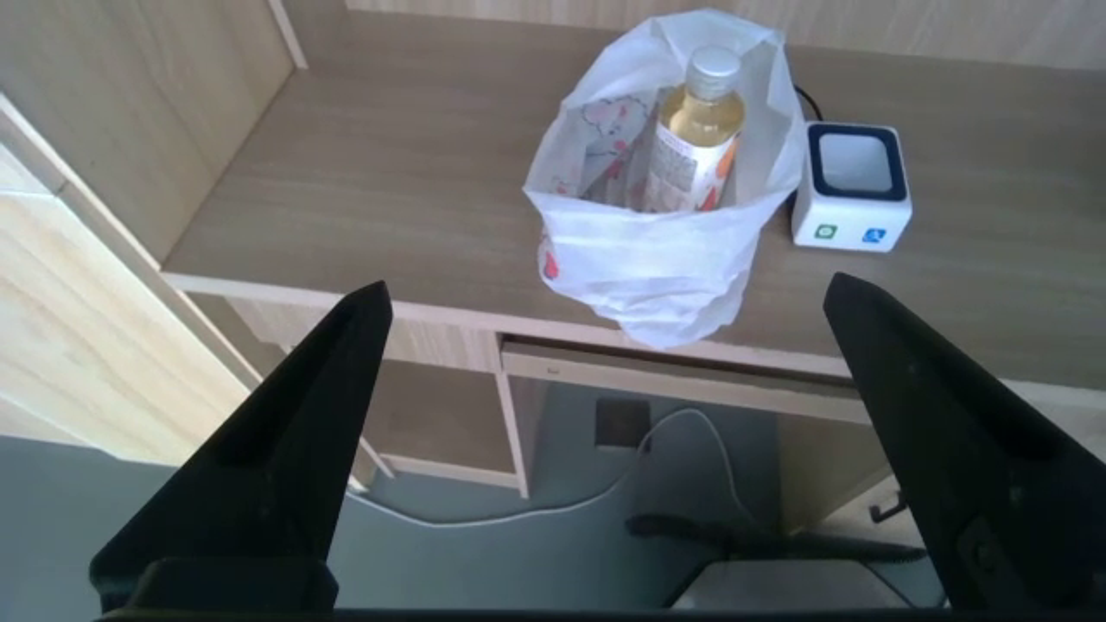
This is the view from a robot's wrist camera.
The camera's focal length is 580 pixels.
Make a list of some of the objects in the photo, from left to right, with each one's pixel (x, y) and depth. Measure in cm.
white plastic bag: [671, 280]; 44.7 cm
clear plastic bottle: [697, 132]; 45.7 cm
white square scanner: [852, 194]; 52.4 cm

